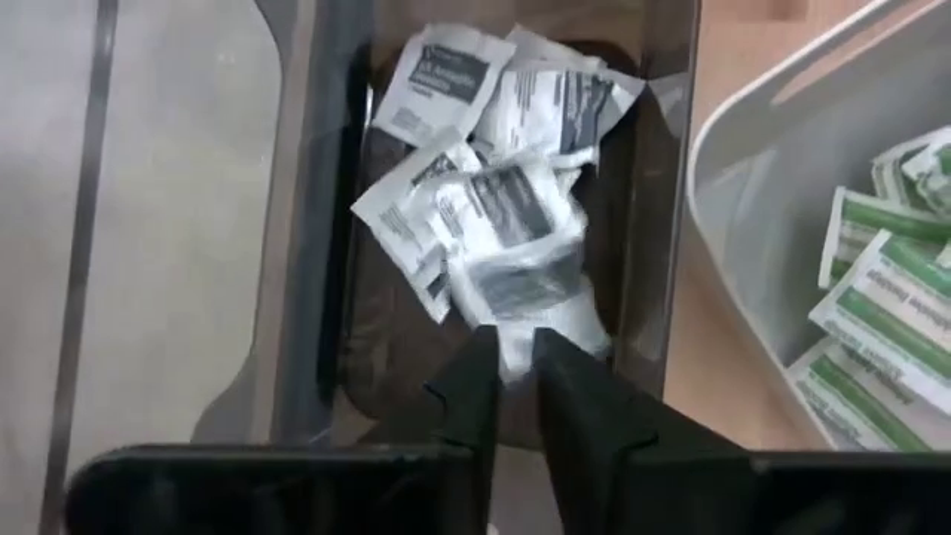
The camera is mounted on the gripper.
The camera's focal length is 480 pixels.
fingertip offset to the dark bin @ [321, 223] ... 77 millimetres to the left / 6 millimetres up / 100 millimetres forward
